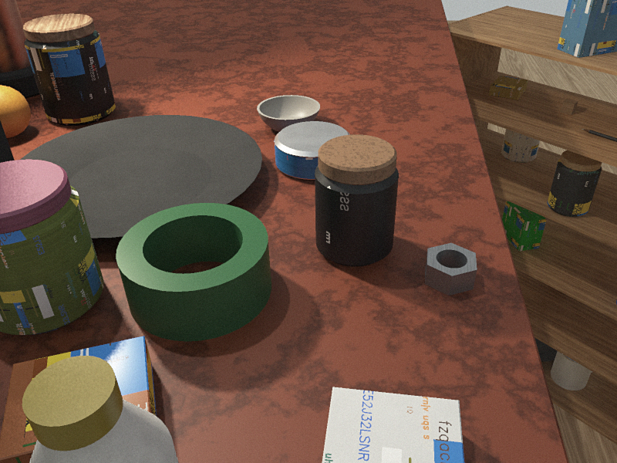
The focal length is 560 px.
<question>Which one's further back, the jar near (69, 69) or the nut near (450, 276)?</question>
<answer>The jar.</answer>
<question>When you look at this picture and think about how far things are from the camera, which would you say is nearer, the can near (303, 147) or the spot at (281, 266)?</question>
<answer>The spot at (281, 266).</answer>
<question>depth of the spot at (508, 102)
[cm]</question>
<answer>136.3 cm.</answer>
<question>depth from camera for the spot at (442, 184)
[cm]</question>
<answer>59.0 cm.</answer>
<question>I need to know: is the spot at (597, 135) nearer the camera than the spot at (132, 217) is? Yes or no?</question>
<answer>No.</answer>
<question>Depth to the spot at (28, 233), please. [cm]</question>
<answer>37.2 cm.</answer>
